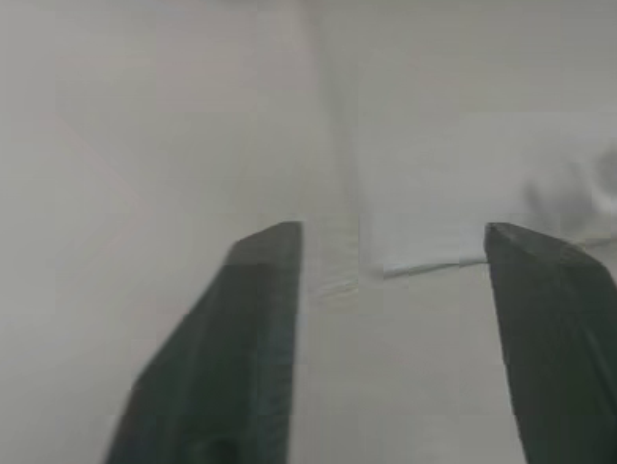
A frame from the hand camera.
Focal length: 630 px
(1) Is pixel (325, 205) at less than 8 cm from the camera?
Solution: no
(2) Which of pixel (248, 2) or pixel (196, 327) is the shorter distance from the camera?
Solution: pixel (196, 327)
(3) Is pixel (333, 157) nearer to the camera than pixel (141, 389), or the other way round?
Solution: pixel (141, 389)
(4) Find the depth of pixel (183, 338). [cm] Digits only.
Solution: 7.0
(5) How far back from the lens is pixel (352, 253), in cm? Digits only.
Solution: 14.0
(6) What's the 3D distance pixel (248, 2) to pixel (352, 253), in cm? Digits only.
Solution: 8.5
